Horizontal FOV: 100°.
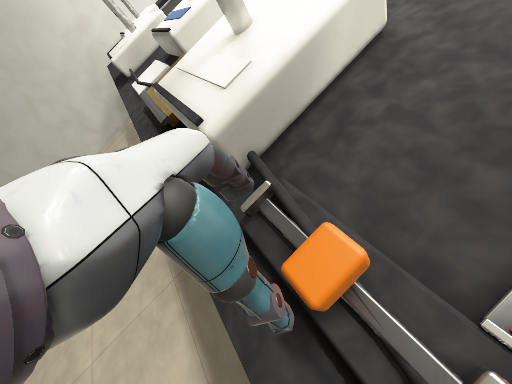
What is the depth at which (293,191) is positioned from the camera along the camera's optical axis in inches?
15.58

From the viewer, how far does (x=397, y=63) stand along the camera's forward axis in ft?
1.498

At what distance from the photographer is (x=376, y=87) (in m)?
0.454

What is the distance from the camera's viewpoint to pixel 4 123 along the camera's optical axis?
11.200ft

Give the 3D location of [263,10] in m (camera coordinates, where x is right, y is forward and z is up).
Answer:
(0.020, 0.575, 0.490)

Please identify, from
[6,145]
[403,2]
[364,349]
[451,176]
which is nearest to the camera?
[364,349]

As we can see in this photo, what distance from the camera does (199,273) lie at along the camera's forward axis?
0.104 m

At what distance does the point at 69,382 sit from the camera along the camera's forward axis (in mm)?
1661

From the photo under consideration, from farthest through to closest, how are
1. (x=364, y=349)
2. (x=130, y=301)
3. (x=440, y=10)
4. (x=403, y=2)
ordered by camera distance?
1. (x=130, y=301)
2. (x=403, y=2)
3. (x=440, y=10)
4. (x=364, y=349)

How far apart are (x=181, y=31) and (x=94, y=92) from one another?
12.401ft

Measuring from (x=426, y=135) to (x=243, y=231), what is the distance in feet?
1.208

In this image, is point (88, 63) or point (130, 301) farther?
point (88, 63)

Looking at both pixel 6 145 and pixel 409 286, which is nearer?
pixel 409 286

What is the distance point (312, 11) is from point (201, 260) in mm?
538

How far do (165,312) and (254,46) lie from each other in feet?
5.592

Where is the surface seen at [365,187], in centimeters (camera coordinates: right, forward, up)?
(18.6, 36.3, 0.8)

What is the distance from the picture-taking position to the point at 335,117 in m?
0.471

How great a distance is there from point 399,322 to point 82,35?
501.2cm

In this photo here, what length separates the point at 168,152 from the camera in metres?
0.102

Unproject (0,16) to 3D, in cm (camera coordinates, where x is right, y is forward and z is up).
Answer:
(-346.4, 288.8, 237.9)

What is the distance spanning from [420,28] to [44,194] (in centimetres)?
69.3

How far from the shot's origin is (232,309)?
37.7 centimetres

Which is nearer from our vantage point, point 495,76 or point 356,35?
point 495,76
